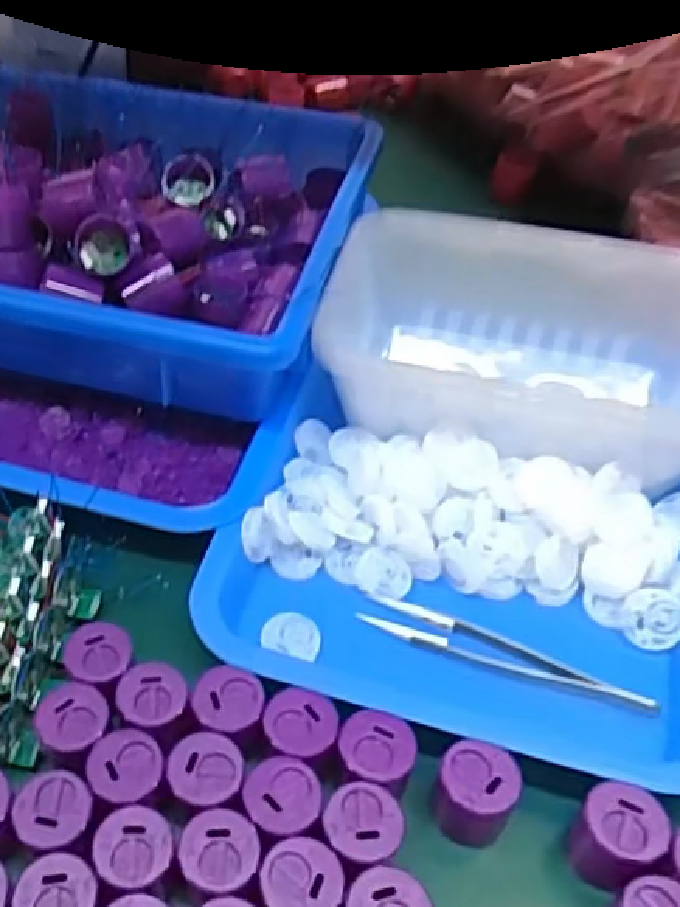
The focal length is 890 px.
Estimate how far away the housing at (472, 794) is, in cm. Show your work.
Edges: (477, 741), (477, 848)
True span across the line of sight ≈ 4.0 cm
Span in pixels = 848 - 741 = 107 px
Depth = focal length * true span / span in pixels = 890 * 4.0 / 107 = 33.3 cm
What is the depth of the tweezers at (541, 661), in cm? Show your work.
Edges: (359, 613), (659, 705)
True span across the line of sight ≈ 13.6 cm
Span in pixels = sqrt((659 - 359)^2 + (705 - 613)^2) = 314 px
Depth = focal length * true span / span in pixels = 890 * 13.6 / 314 = 38.5 cm
